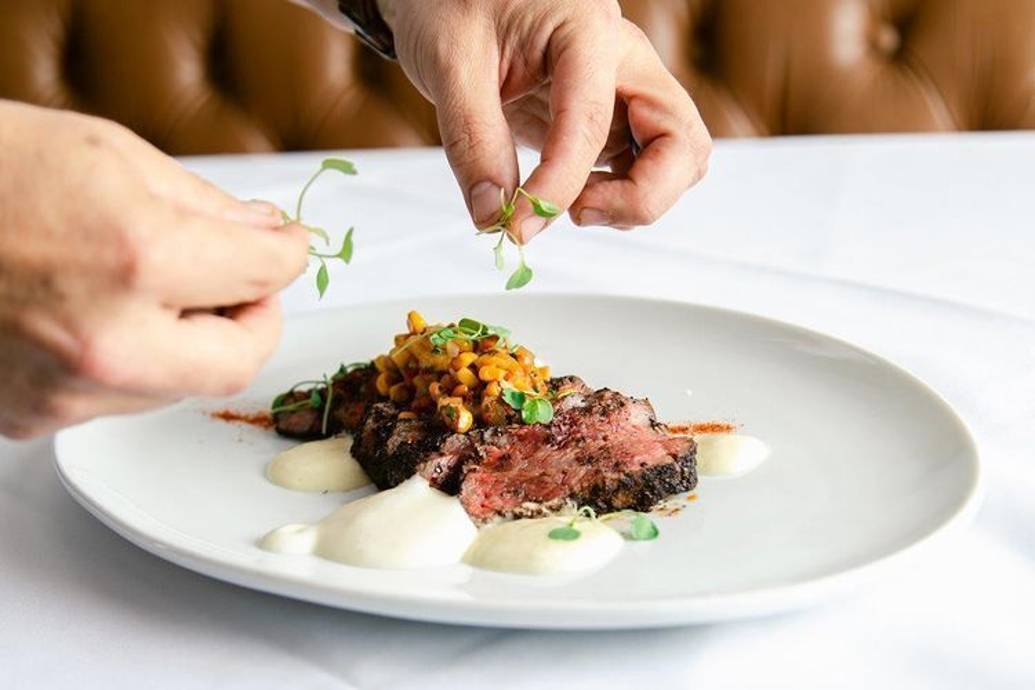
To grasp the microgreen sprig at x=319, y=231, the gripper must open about 2.1 cm.
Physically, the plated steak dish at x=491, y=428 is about 13.8 cm in length.
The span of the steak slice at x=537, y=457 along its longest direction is 11.0 cm.
